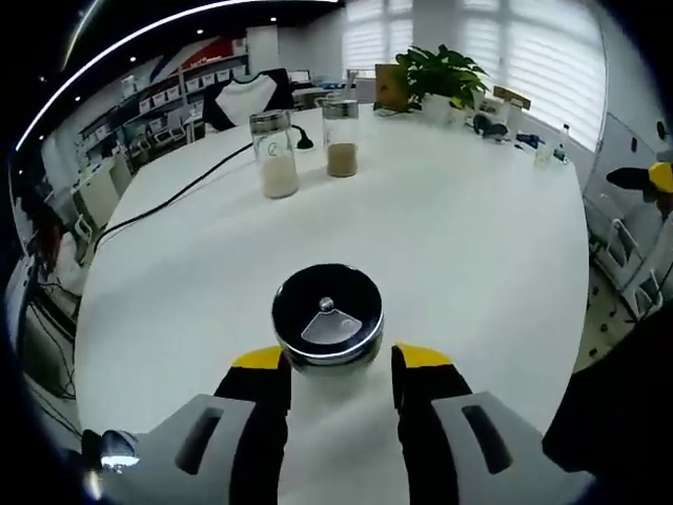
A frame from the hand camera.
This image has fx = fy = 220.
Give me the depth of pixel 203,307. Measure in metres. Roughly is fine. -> approximately 0.17 m
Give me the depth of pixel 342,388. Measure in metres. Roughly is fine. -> approximately 0.13 m
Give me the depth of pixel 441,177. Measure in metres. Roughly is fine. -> approximately 0.36 m
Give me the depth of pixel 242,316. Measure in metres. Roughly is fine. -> approximately 0.17 m
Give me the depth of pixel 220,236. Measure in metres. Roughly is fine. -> approximately 0.25 m
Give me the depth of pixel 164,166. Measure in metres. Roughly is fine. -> approximately 0.52 m
